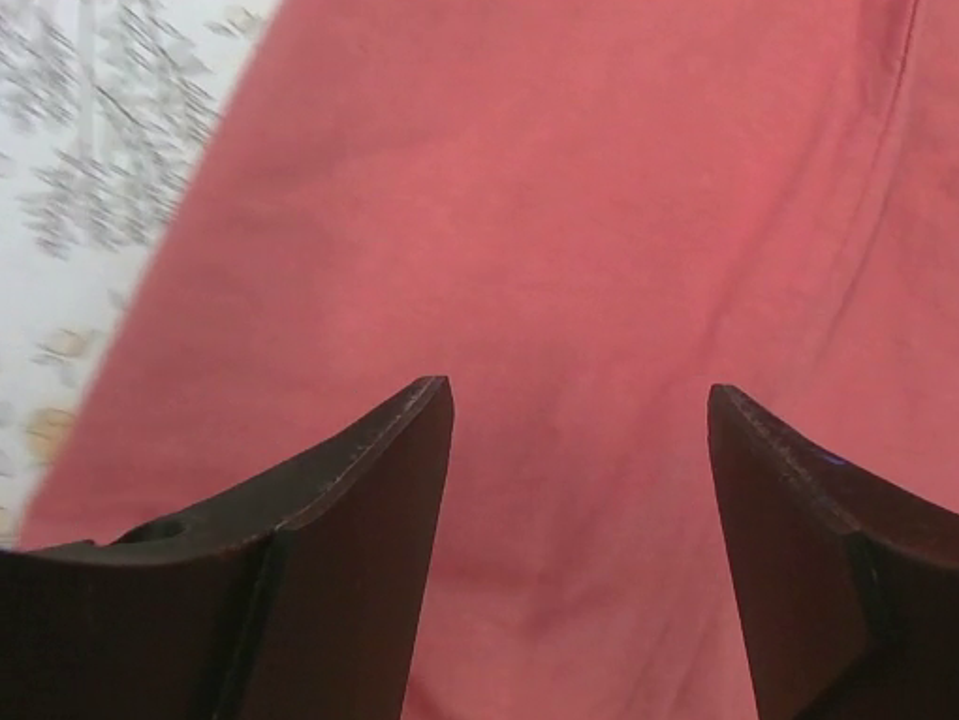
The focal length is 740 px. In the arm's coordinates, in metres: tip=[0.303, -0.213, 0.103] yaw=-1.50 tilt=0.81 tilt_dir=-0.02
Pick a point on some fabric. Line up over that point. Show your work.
Fabric: pixel (591, 138)
Spot straight below the gripper: (554, 347)
Error right in the image ≈ 0.012 m
Error up in the image ≈ 0.064 m
Image right, in the arm's axes = (cos(yaw), sin(yaw)) = (cos(-1.50), sin(-1.50)) = (0.071, -0.997)
Image up, in the arm's axes = (-sin(yaw), cos(yaw)) = (0.997, 0.071)
Move = error right × image right + error up × image up = 0.012 × (0.071, -0.997) + 0.064 × (0.997, 0.071) = (0.065, -0.007) m
Target = tip + move = (0.303, -0.213) + (0.065, -0.007) = (0.368, -0.220) m
Length of the move = √(0.065² + (-0.007)²) = 0.065 m
Already lined up (within 0.02 m)? 0.065 ≥ 0.02, so no
